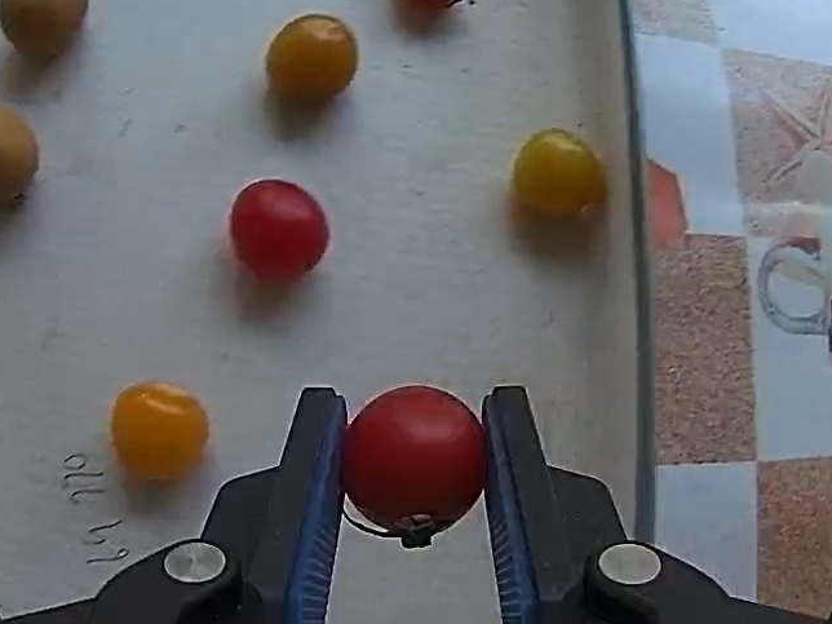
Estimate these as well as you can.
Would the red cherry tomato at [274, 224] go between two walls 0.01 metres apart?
No
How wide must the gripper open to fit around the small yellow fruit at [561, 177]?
0.023 metres
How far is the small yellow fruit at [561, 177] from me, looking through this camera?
0.193 metres
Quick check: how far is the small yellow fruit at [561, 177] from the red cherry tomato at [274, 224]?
0.070 metres
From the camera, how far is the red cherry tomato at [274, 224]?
0.175 metres
